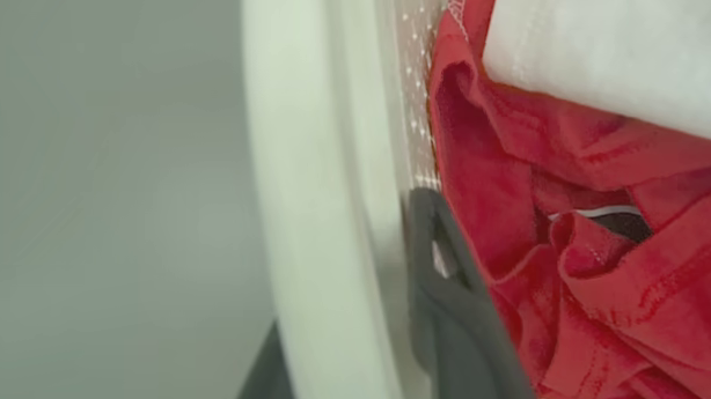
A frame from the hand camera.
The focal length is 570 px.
### distance camera the point at (36, 6)
Use cm.
Approximately 37.5 centimetres.

### Distance of the point at (22, 147) from the lens? Use cm.
Approximately 36.9 centimetres.

### How far are the point at (637, 305) and the point at (86, 38) from each other? Use cm.
Approximately 35.5 centimetres.

### Which is farther from the spot the photo was taken from, the point at (86, 38) or the point at (637, 305)?
The point at (86, 38).

### Find the depth of the point at (544, 325). Use cm.
Approximately 17.5 centimetres.

### Which sits further from the lens, the point at (75, 1) or the point at (602, 286)?
The point at (75, 1).

